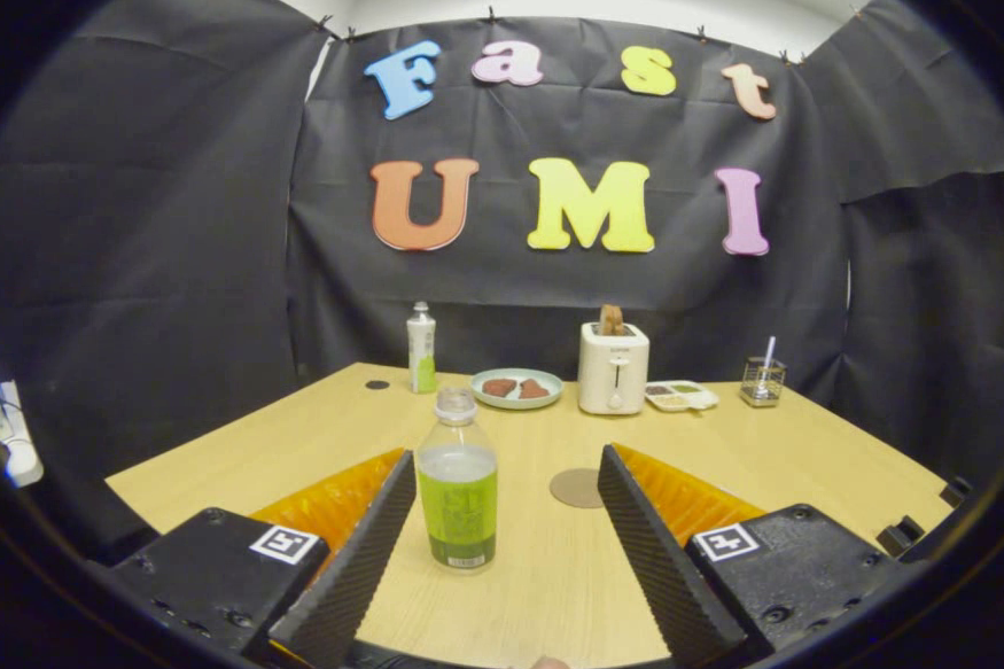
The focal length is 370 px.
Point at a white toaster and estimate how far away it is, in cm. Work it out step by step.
Position in the image: (615, 366)
Edge pixels: (578, 367), (646, 370)
Apparent span = √((646 - 578)² + (370 - 367)²) = 68 px
Physical span ≈ 12.8 cm
Distance from the camera = focal length · physical span / apparent span = 370 · 12.8 / 68 = 69.6 cm
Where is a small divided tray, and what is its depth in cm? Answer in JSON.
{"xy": [682, 395], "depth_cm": 70.9}
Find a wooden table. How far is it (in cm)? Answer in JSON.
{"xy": [799, 458], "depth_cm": 38.2}
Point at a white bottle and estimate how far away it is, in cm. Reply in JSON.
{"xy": [420, 349], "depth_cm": 77.4}
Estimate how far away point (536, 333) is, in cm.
97.9
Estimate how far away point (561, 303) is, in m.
0.969
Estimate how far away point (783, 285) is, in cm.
89.2
